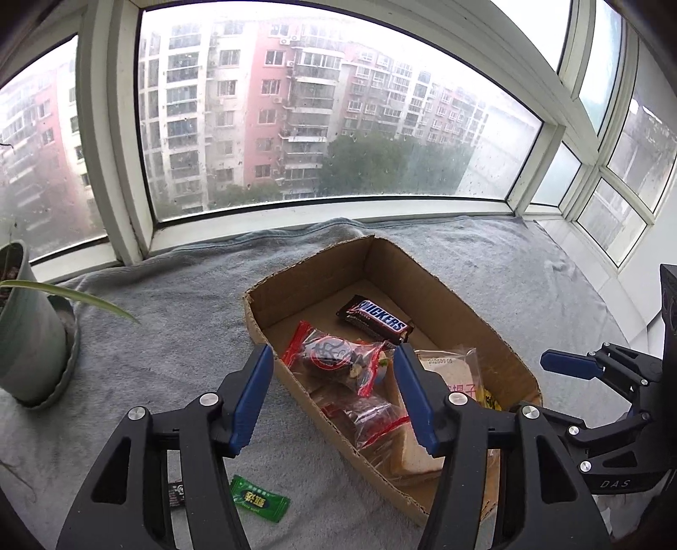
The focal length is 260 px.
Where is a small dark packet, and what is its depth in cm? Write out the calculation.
Pixel: (360, 312)
Edges: (346, 304), (407, 337)
Span in pixels = √((407 − 346)² + (337 − 304)²) = 69 px
Actual span ≈ 7.2 cm
Depth = focal length × actual span / span in pixels = 260 × 7.2 / 69 = 27.1 cm
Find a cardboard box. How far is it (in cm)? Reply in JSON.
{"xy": [372, 268], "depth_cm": 30.5}
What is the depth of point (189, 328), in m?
0.230
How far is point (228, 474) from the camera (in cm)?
14.9
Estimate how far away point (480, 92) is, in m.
0.322
